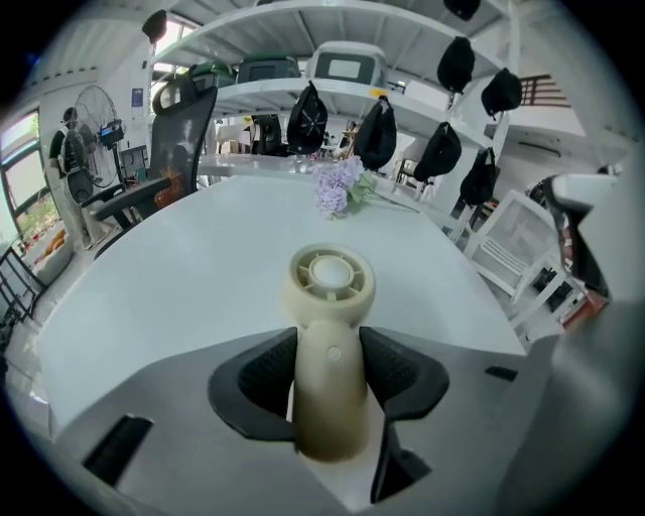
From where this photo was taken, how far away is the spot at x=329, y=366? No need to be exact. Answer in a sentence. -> The depth at the spot at x=329, y=366 is 80 millimeters.
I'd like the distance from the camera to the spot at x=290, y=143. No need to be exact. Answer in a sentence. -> As far as I can tell, the spot at x=290, y=143 is 483 millimeters from the camera.
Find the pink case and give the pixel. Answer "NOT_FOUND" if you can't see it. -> NOT_FOUND
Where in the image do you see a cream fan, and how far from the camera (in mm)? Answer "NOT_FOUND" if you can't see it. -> x=333, y=281, 110 millimeters
